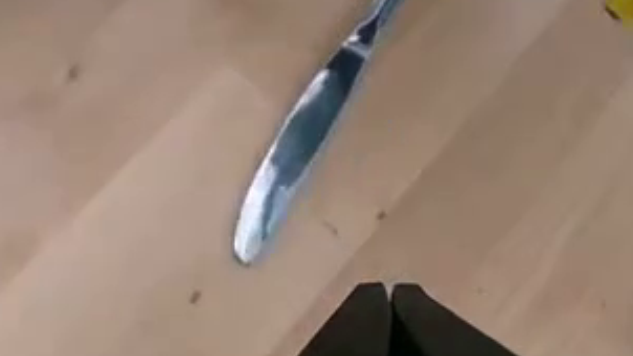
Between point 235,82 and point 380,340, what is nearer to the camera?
point 380,340

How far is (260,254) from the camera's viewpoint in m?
0.277

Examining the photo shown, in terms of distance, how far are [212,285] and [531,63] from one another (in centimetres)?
18.0

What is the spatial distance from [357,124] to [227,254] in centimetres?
7.9

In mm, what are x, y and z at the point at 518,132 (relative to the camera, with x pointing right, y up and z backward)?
(93, 21, -313)

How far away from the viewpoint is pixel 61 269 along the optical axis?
0.849 ft

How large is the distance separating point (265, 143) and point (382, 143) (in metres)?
0.052

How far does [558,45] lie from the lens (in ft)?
1.070

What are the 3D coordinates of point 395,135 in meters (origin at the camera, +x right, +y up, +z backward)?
(0.034, 0.019, -0.299)

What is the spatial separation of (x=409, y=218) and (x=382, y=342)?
214 millimetres

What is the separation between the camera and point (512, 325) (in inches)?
11.67

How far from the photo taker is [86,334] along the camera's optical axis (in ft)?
0.842

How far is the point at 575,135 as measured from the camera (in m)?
0.320

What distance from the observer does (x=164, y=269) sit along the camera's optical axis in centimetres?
26.7

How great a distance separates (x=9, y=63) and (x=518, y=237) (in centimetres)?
22.6

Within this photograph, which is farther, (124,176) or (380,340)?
(124,176)

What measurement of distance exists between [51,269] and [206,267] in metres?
0.058

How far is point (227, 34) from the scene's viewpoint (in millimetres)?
290

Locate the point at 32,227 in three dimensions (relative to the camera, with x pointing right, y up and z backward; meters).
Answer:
(-0.108, -0.019, -0.259)

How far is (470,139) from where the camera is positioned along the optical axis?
307 millimetres

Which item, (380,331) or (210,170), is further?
(210,170)
